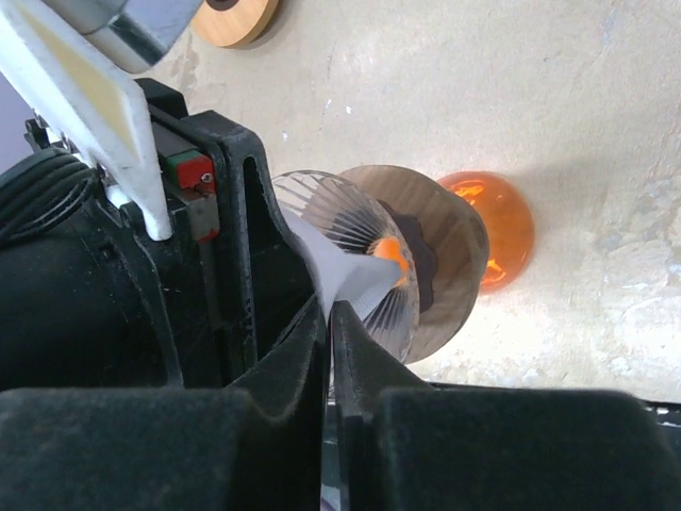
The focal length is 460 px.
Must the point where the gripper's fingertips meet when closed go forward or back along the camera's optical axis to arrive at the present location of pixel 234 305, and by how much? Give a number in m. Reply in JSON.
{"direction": "back", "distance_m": 0.027}

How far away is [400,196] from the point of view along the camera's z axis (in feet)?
0.71

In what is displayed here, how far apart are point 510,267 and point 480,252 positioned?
118 millimetres

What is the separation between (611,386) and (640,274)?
7.8 cm

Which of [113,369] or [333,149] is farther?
[333,149]

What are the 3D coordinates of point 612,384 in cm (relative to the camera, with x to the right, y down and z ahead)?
(18.0, 8.6, 30.4)

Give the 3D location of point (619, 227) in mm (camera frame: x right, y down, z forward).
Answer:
(175, -18, 290)

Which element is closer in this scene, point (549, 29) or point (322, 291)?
point (322, 291)

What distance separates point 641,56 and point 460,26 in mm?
116

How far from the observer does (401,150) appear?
1.196ft

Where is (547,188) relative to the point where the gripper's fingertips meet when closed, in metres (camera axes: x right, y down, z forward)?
(0.142, -0.062, 0.160)

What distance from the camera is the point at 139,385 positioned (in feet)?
0.37

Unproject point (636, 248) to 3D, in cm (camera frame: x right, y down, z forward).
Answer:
(18.3, -0.4, 28.6)

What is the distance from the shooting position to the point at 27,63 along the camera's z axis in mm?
77

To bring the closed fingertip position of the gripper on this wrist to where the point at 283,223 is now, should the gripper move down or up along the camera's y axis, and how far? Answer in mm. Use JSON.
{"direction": "up", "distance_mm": 27}

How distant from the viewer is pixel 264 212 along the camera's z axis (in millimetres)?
122

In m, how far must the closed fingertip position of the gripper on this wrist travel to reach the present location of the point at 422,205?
0.08

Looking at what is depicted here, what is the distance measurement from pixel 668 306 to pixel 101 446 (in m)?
0.33

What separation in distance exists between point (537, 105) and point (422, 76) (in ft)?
0.29

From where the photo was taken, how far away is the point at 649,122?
0.27 meters

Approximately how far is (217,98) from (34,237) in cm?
40.2

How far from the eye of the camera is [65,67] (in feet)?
0.24

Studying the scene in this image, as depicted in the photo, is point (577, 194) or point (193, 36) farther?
point (193, 36)

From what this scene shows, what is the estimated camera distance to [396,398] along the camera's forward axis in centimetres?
4.0

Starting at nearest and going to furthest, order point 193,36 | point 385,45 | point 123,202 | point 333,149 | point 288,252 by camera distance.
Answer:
point 123,202 → point 288,252 → point 385,45 → point 333,149 → point 193,36

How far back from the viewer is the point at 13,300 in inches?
3.70

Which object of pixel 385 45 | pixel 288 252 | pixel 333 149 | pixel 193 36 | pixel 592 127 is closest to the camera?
pixel 288 252
